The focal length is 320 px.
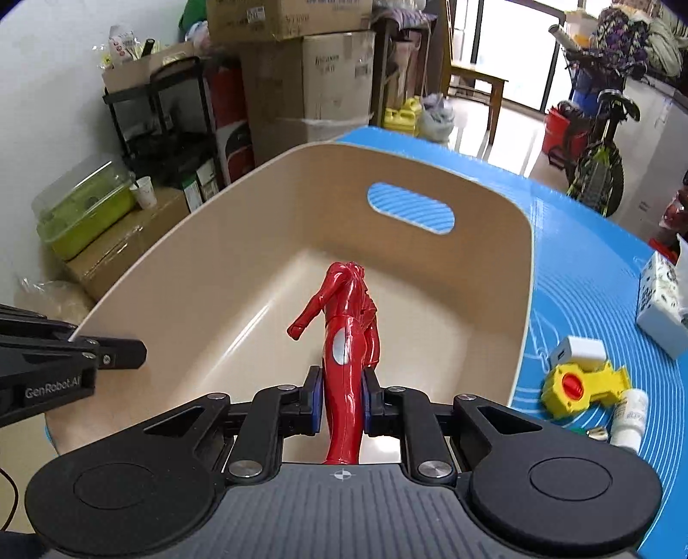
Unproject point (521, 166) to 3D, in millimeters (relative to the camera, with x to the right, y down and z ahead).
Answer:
(1018, -790, 1523)

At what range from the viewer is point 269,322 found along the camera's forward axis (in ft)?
0.91

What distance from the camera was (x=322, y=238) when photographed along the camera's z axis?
316 mm

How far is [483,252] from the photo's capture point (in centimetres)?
24.3

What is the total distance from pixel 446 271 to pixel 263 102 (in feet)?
2.82

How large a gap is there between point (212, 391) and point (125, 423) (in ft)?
0.26

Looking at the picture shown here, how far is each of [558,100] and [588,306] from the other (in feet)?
9.73

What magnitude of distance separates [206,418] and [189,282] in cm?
15.4

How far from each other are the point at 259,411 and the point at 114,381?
0.482ft

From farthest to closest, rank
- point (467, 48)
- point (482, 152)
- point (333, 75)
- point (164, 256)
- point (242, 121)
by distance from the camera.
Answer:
point (467, 48)
point (482, 152)
point (242, 121)
point (333, 75)
point (164, 256)

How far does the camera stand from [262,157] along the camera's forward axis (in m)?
0.99

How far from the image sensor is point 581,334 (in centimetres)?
27.4

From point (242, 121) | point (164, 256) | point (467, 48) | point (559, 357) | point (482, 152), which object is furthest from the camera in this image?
point (467, 48)

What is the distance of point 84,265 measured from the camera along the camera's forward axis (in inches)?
24.82

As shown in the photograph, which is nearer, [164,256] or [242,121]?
[164,256]

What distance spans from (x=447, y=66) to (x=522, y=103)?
1.44 m

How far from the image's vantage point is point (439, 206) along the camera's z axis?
0.40 metres

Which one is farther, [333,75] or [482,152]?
[482,152]

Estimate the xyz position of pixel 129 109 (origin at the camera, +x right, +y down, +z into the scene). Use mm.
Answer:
(-740, -670, 767)

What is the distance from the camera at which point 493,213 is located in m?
0.22

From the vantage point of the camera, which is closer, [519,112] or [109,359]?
[109,359]

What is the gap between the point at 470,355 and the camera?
241mm

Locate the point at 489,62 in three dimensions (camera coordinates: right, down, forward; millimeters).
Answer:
(1296, -2156, 2041)
